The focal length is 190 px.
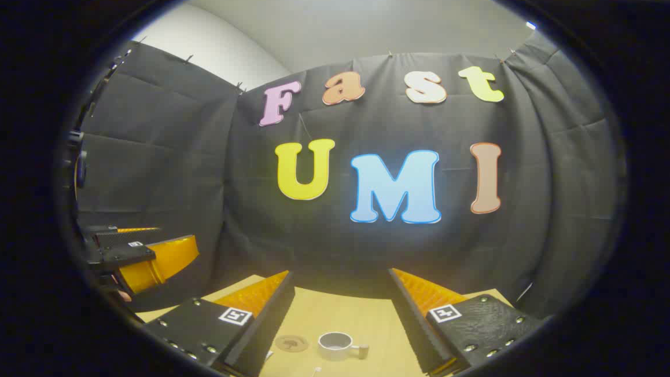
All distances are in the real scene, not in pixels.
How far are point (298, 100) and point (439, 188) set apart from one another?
3.052 feet

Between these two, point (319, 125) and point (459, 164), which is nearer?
point (459, 164)

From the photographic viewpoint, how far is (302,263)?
2.752 ft

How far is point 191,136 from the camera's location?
80.4 centimetres

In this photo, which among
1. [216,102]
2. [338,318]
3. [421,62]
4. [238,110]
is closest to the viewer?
[338,318]

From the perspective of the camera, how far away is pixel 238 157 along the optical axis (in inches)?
43.06

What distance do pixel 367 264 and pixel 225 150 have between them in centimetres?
117.8

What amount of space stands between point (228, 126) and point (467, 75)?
61.10 inches

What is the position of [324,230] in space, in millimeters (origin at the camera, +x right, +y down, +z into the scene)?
(-46, 217, 822)

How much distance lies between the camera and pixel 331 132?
87.2cm

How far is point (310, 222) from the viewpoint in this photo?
85.2 cm

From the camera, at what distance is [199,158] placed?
86.8 cm

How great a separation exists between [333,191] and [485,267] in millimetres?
814

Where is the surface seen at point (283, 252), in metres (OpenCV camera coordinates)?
(-0.269, 0.373, 0.885)

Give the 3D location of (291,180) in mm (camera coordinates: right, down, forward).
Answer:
(-221, -46, 922)

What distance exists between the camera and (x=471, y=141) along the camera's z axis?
615 millimetres

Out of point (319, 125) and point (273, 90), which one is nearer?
point (319, 125)

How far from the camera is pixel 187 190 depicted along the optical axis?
2.581 ft

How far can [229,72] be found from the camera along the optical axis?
117.5 centimetres

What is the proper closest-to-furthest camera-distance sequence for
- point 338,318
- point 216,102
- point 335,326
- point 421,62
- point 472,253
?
point 335,326
point 338,318
point 472,253
point 421,62
point 216,102

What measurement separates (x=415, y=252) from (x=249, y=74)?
2.141 m

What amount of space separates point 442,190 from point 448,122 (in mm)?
350
